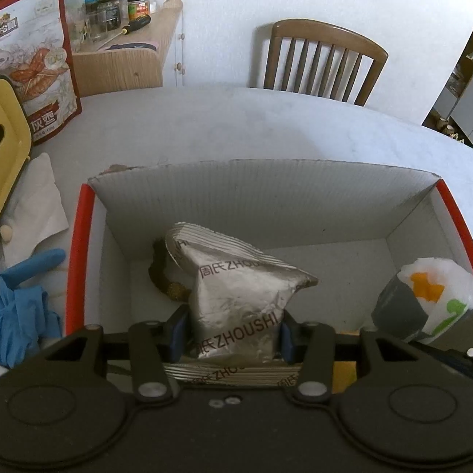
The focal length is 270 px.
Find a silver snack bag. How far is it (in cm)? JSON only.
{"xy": [242, 291], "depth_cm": 12.0}
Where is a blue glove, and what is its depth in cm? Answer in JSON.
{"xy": [20, 316], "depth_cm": 15.8}
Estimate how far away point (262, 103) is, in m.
0.356
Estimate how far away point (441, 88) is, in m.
0.862
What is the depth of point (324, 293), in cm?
22.7
